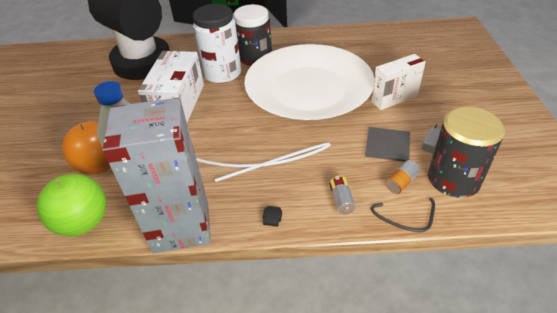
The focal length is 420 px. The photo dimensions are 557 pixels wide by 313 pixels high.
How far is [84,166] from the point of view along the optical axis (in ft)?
2.011

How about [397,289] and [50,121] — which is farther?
[397,289]

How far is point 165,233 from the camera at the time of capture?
0.524 metres

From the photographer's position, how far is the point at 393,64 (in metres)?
0.701

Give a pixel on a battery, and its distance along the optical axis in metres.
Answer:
(342,195), 0.570 metres

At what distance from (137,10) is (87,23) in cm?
185.2

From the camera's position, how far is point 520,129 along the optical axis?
683mm

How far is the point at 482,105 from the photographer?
73.1cm

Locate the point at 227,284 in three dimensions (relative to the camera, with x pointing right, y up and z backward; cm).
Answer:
(-14.5, -36.1, -118.8)

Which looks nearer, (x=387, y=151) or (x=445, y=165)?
(x=445, y=165)

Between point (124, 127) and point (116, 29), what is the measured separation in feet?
1.347

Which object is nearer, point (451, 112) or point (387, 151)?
point (451, 112)

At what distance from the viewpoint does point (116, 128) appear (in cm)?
43.3

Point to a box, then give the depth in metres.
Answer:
[174,79], 0.701 metres

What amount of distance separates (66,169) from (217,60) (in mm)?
316

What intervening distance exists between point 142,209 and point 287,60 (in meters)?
0.467

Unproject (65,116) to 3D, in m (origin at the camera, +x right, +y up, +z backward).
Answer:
(-0.387, 0.073, -0.763)

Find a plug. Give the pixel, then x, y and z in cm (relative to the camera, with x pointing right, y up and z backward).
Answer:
(272, 216), at (-0.8, -8.1, -57.0)

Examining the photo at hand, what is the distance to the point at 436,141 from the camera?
25.36 inches

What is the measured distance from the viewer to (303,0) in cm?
241.5
